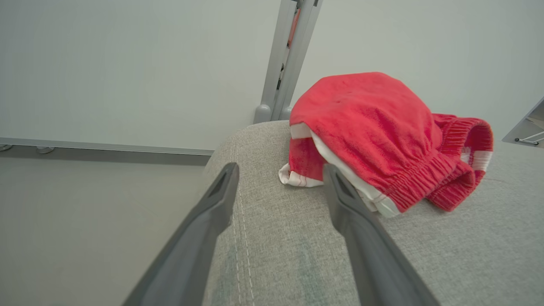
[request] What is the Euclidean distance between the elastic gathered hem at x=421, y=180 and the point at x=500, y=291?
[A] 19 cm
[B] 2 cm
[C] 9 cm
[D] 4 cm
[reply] [C]
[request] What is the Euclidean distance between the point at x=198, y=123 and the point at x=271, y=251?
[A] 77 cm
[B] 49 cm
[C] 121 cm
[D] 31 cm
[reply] [B]
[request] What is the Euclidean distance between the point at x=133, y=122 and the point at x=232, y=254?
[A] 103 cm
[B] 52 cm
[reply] [B]
